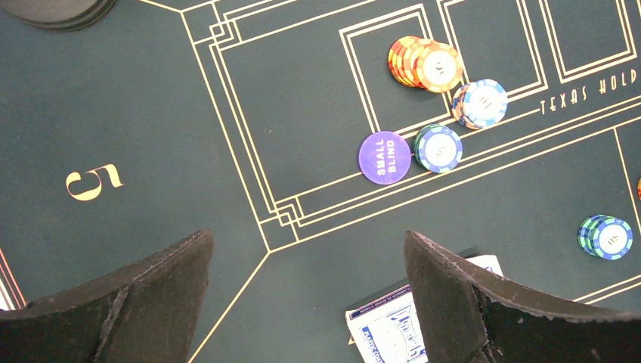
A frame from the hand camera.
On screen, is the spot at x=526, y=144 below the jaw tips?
No

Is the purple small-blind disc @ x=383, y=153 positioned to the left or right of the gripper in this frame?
Right

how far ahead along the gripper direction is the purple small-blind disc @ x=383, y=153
~0.131 m

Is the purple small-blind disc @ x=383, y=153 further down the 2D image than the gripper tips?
No

